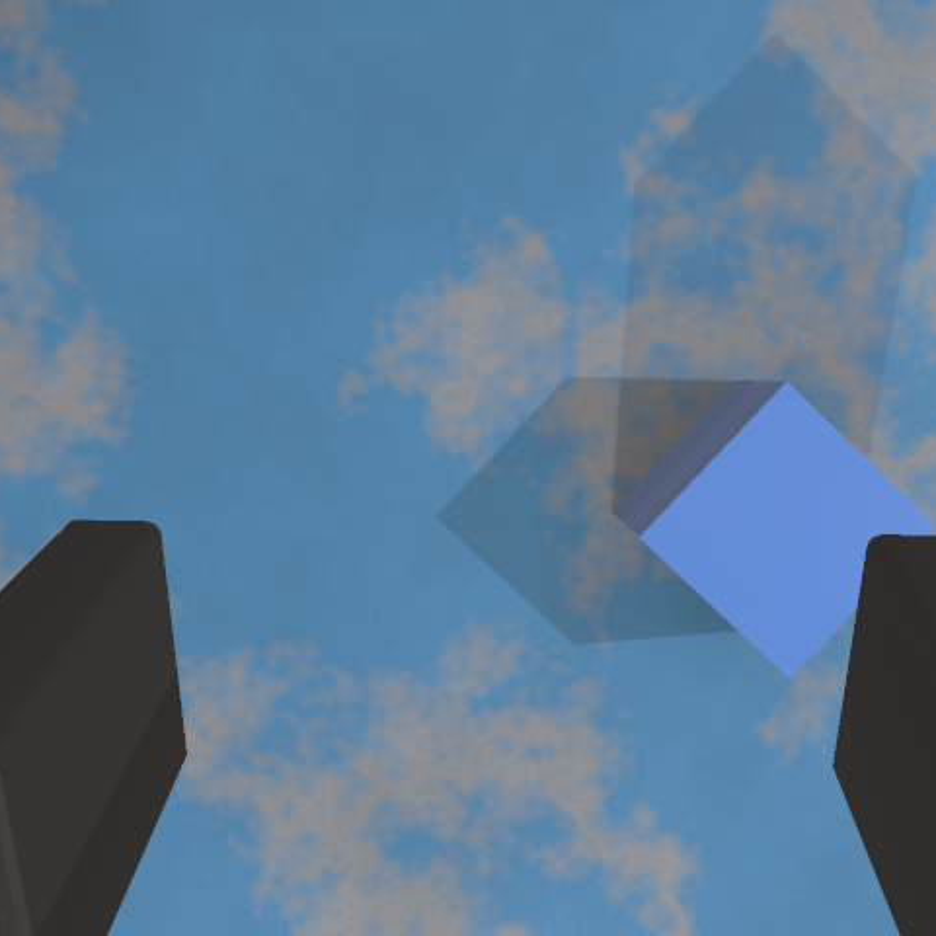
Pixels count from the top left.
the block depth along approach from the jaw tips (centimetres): 10
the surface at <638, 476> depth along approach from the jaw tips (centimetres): 14
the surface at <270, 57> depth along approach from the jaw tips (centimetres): 17
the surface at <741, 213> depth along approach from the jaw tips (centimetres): 16
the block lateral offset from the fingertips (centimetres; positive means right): +5
